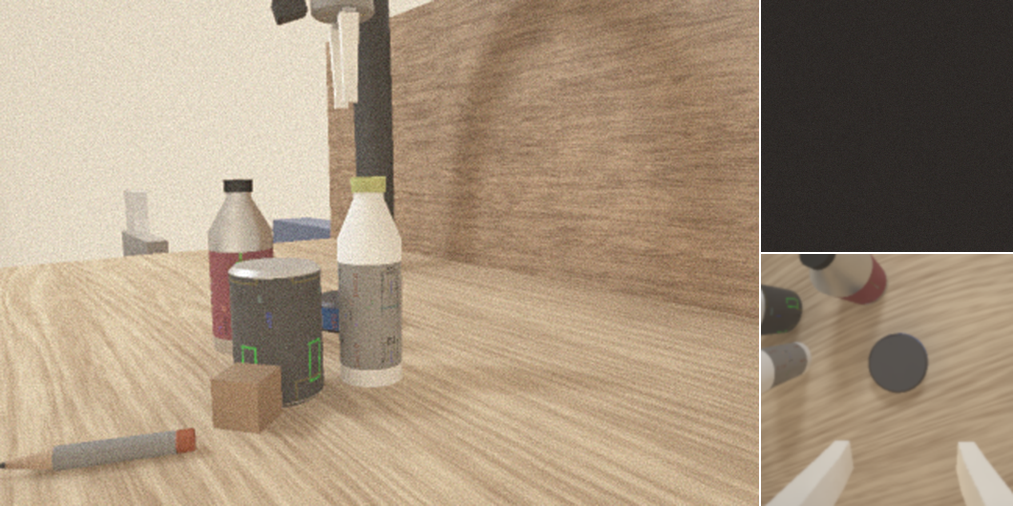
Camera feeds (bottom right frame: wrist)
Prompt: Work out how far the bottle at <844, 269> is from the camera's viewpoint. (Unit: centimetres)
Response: Approximately 21 cm

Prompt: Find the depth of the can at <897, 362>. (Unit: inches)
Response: Approximately 13 in

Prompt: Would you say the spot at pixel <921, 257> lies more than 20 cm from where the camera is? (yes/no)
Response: Yes

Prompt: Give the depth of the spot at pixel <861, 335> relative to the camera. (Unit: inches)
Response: Approximately 14 in

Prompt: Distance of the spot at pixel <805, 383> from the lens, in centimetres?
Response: Approximately 40 cm

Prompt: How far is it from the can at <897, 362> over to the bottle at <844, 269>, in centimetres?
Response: Approximately 16 cm

